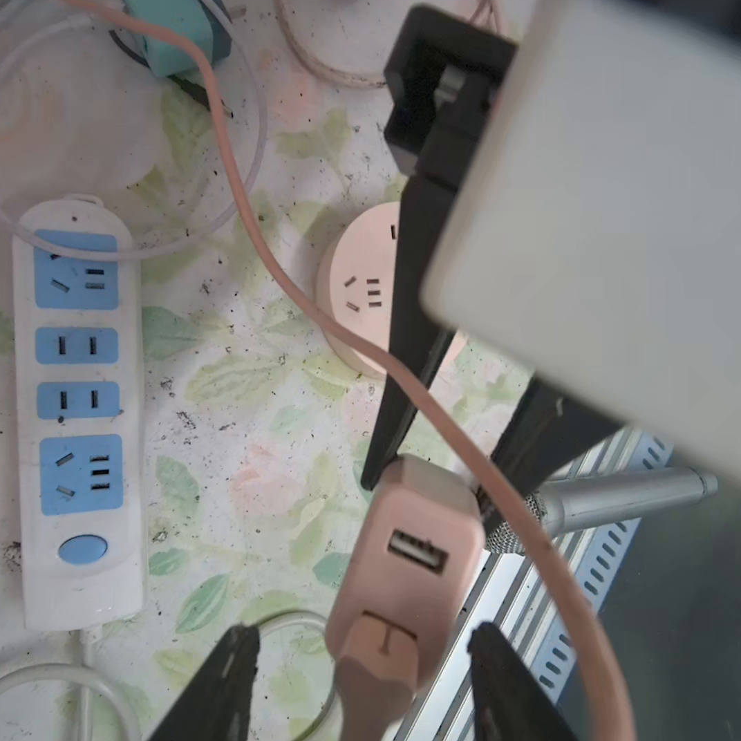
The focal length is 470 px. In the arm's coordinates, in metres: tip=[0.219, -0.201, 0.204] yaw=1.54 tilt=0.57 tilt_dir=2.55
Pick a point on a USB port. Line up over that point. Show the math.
USB port: pixel (415, 549)
Where the gripper would land: (360, 658)
Gap right in the image ≈ 0.012 m
Gap up in the image ≈ 0.019 m
Image right, in the arm's axes = (cos(yaw), sin(yaw)) = (cos(1.54), sin(1.54)) = (0.031, 1.000)
Image up, in the arm's axes = (-sin(yaw), cos(yaw)) = (-1.000, 0.031)
Move = gap right × image right + gap up × image up = 0.012 × (0.031, 1.000) + 0.019 × (-1.000, 0.031) = (-0.019, 0.013) m
Goal = tip + move = (0.219, -0.201) + (-0.019, 0.013) = (0.200, -0.188) m
Distance to move = √((-0.019)² + 0.013²) = 0.023 m
Lined up to begin with (within 0.02 m)? 0.023 ≥ 0.02, so no
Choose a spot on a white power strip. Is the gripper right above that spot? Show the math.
White power strip: pixel (74, 298)
Where the gripper would land: (360, 658)
Gap right in the image ≈ -0.086 m
Gap up in the image ≈ 0.092 m
Image right, in the arm's axes = (cos(yaw), sin(yaw)) = (cos(1.54), sin(1.54)) = (0.031, 1.000)
Image up, in the arm's axes = (-sin(yaw), cos(yaw)) = (-1.000, 0.031)
Move = gap right × image right + gap up × image up = -0.086 × (0.031, 1.000) + 0.092 × (-1.000, 0.031) = (-0.095, -0.083) m
Goal = tip + move = (0.219, -0.201) + (-0.095, -0.083) = (0.124, -0.284) m
Distance to move = √((-0.095)² + (-0.083)²) = 0.126 m
Lined up (within 0.02 m)? 0.126 ≥ 0.02, so no
